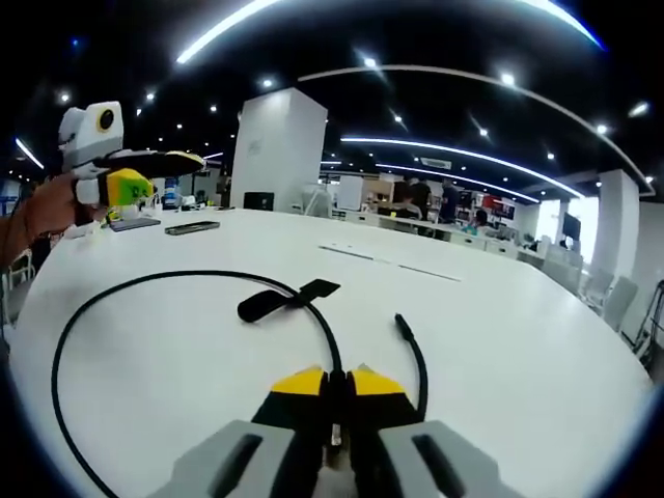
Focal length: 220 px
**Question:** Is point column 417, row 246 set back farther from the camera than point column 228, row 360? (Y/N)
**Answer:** Y

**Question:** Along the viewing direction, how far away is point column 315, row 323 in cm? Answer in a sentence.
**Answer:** From where the picture was taken, point column 315, row 323 is about 18.6cm away.

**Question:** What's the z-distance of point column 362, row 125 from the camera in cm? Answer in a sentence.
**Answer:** The estimated depth of point column 362, row 125 from the camera is 413.9cm.

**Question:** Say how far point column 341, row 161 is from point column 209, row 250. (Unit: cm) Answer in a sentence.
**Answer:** From point column 341, row 161 to point column 209, row 250 it is 572.6cm.

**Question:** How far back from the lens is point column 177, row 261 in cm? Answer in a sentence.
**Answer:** Relative to the camera, point column 177, row 261 sits at a depth of 28.0cm.

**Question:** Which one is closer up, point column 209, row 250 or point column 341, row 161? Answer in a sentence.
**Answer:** When point column 209, row 250 and point column 341, row 161 are compared by distance to the camera, the closer is point column 209, row 250.

